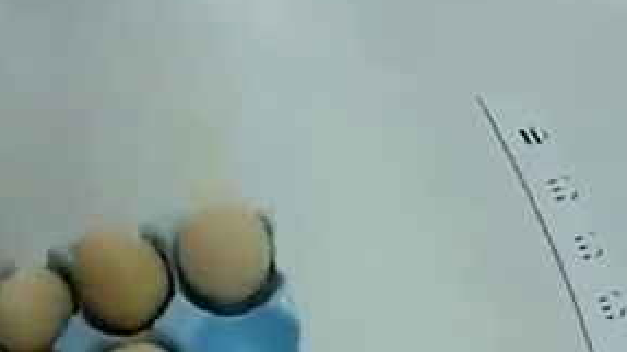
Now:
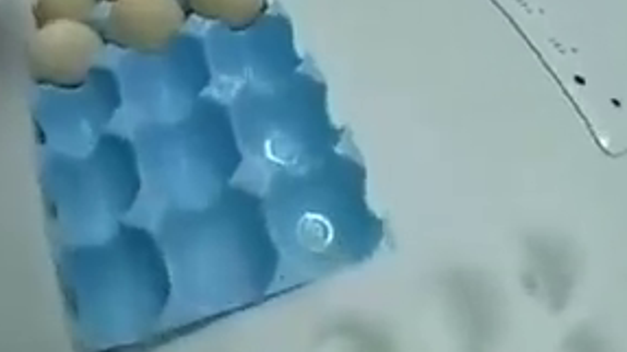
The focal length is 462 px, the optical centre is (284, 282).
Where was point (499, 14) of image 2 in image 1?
[576, 328]
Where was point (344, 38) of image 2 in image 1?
out of view
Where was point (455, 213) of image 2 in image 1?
out of view
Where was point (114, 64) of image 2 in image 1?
out of view
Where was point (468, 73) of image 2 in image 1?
out of view
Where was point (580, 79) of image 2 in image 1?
out of view
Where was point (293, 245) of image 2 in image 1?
out of view
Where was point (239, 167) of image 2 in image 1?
out of view
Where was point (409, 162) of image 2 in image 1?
out of view
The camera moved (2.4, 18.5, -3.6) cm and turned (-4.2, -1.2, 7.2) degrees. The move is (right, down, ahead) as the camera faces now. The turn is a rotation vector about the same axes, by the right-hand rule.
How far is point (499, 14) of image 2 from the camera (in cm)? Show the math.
In image 1: (576, 328)
Lens distortion: too large to triangulate
Depth by eye ≈ 27.0 cm
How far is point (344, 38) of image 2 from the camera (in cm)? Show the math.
In image 1: out of view, so can't triangulate
Depth by eye ≈ 25.9 cm
